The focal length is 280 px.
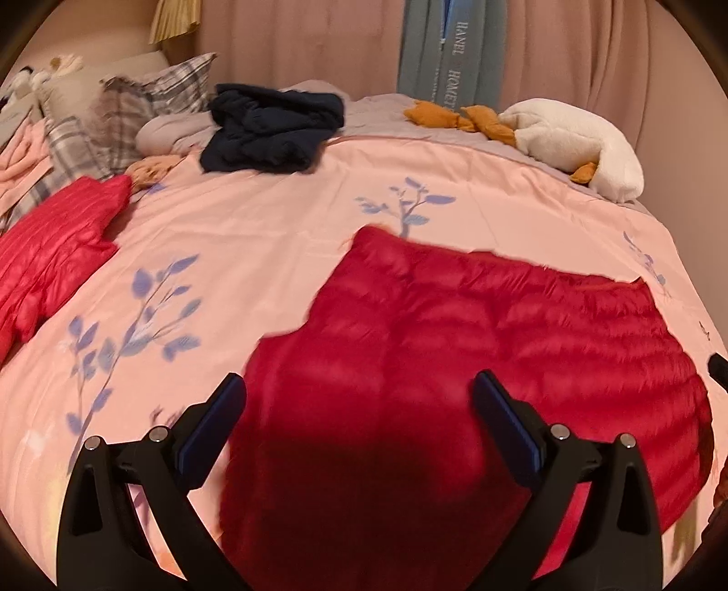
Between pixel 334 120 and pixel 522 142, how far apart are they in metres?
0.467

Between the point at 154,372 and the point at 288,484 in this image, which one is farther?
the point at 154,372

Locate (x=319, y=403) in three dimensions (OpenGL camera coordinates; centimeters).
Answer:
(-1.8, -4.6, -11.3)

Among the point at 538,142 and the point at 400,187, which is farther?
the point at 538,142

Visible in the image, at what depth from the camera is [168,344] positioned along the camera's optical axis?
0.203 meters

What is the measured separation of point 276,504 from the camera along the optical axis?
8.2 centimetres

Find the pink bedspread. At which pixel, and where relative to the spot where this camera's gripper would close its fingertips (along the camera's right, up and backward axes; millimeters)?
(273, 236), offset (-107, 107, -196)

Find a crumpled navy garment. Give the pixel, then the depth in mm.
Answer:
(273, 132), 432 mm

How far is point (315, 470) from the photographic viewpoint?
0.092 m

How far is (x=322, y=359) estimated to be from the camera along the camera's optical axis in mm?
128

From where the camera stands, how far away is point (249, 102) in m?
0.444

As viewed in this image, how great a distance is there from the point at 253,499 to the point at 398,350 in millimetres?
98

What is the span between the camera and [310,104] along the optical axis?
447mm

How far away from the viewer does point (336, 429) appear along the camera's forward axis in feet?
0.342

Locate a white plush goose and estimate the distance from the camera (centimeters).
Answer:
(573,145), 48.3 centimeters

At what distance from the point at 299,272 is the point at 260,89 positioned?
450mm

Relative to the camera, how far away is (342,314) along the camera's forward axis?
0.151 metres

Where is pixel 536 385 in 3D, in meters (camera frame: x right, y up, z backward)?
(0.085, -0.044, -0.112)

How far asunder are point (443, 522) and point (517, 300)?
134mm

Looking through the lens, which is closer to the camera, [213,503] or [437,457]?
[437,457]
